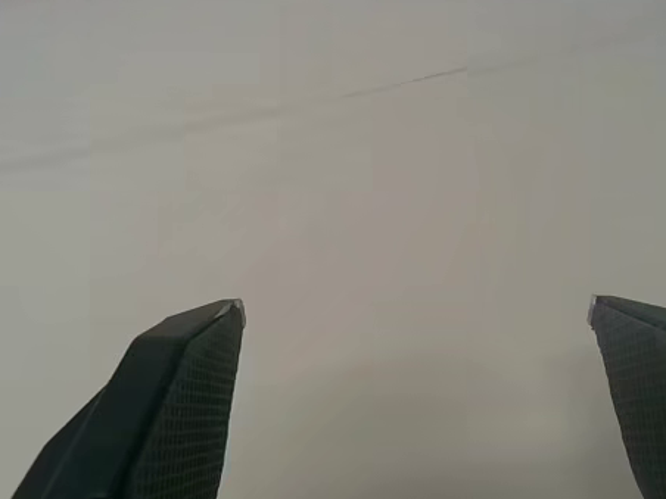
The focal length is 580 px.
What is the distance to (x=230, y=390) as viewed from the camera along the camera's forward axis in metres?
0.094

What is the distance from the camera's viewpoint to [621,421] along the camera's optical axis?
0.087 meters

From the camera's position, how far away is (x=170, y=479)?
0.222ft

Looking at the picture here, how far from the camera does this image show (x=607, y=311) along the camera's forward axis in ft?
0.298

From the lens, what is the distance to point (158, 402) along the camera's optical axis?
66 mm

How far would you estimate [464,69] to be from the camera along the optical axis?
7.73 inches

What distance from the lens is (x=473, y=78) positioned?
193 mm

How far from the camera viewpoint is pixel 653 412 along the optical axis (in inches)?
3.01

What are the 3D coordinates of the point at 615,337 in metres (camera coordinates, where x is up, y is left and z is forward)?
(-0.014, -0.045, 0.089)

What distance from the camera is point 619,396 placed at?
8.8 cm
